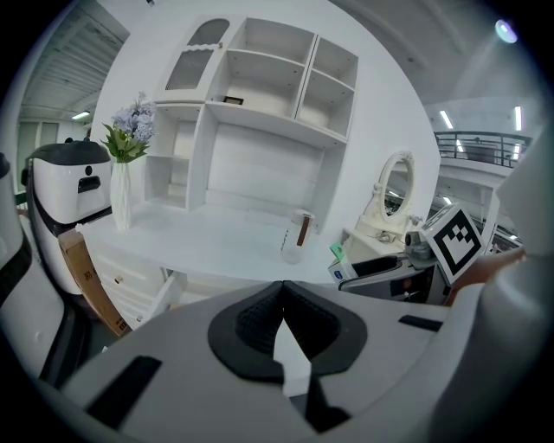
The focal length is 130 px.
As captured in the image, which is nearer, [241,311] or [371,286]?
[241,311]

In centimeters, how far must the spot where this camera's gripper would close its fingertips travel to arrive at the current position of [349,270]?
13.9

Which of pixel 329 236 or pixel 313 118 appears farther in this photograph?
pixel 329 236

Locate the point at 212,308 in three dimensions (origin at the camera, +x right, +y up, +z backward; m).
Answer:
(-0.039, -0.052, -0.063)

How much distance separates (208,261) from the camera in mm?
305

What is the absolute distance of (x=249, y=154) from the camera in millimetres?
726

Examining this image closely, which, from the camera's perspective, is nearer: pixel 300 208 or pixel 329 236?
pixel 300 208

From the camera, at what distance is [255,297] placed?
7.8 cm

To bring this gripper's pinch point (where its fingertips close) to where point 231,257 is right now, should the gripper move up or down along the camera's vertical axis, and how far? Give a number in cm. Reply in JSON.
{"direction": "down", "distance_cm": 5.2}

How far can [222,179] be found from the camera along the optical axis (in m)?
0.75

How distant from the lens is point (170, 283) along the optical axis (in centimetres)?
24.5

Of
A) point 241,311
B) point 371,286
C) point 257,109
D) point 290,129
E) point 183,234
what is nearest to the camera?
point 241,311

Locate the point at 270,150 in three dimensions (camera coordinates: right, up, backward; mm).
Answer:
(-50, 427, -737)

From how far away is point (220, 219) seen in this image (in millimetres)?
571

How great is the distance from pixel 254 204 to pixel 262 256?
487 mm

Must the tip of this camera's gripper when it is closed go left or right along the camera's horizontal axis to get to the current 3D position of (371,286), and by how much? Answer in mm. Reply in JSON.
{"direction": "right", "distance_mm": 98}

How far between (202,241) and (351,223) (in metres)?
1.09

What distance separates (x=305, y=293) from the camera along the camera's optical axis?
0.271 ft

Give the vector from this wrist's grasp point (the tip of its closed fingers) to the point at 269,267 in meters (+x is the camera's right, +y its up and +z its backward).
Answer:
(-0.033, -0.079, -0.239)

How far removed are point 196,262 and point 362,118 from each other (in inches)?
51.06

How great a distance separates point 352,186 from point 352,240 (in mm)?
422

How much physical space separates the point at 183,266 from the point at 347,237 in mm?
1097

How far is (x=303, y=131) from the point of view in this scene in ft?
1.92

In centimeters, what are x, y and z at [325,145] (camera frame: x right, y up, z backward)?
(28.2, 44.5, -69.4)

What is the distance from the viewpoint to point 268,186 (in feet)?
2.65

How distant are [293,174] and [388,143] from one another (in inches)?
36.80

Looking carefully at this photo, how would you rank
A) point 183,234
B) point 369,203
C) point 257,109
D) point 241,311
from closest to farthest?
point 241,311
point 183,234
point 257,109
point 369,203
